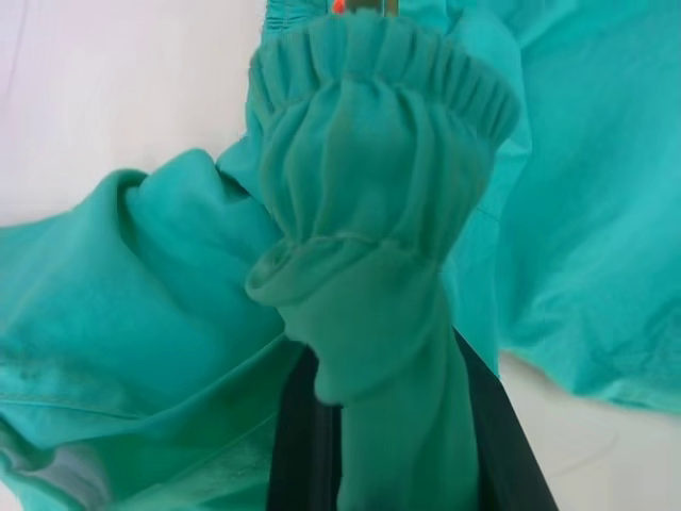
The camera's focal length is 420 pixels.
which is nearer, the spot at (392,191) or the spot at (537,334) the spot at (392,191)
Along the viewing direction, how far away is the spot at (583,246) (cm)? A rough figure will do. about 15 cm
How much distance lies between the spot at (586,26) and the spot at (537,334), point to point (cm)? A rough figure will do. about 11 cm
